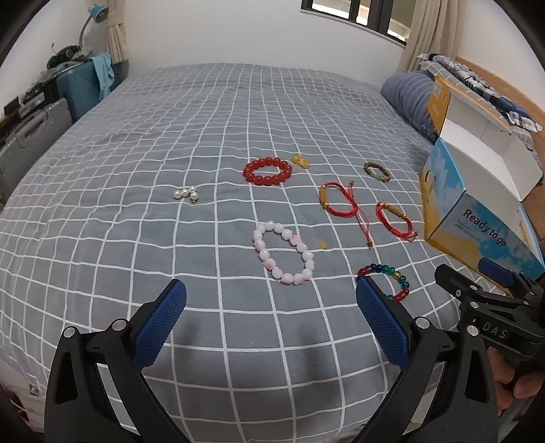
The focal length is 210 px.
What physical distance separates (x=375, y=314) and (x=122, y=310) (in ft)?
0.693

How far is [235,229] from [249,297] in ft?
0.275

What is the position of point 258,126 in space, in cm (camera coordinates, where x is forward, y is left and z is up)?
(45.4, 2.9, 22.8)

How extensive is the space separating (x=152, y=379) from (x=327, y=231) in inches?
9.91

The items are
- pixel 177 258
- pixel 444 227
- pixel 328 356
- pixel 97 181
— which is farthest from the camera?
pixel 97 181

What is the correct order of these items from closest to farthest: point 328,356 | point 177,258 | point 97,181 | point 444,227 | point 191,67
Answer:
1. point 328,356
2. point 177,258
3. point 444,227
4. point 97,181
5. point 191,67

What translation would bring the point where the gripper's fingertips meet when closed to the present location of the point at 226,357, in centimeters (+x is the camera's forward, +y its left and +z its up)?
(1.7, 3.7, -7.7)

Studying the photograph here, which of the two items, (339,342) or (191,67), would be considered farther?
(191,67)

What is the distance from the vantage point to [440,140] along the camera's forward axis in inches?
12.18

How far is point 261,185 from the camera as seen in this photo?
0.303m

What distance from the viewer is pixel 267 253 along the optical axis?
0.713 ft

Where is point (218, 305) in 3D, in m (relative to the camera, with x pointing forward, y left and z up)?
(0.178, 0.048, -0.074)

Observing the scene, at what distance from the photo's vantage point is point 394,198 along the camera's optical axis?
32.1cm

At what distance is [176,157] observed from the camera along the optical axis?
32.4 centimetres

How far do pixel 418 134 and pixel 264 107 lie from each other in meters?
0.686

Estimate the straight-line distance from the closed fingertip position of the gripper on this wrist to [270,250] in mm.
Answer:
99

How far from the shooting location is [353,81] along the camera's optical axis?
93.0 cm

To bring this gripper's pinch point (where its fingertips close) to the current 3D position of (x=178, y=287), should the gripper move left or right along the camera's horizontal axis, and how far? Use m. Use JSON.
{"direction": "left", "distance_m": 0.050}

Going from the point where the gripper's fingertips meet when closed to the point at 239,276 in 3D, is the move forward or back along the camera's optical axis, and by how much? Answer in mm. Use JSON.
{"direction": "forward", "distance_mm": 72}

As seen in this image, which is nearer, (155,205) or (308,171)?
(155,205)

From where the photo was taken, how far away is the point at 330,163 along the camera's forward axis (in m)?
0.368

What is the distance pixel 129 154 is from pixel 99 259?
247 millimetres

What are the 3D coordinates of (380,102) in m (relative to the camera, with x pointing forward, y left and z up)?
(0.849, -0.569, 0.633)

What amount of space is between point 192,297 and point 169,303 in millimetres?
97

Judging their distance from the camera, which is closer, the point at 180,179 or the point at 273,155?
the point at 180,179

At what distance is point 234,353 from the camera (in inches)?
5.93

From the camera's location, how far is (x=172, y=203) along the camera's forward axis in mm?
257
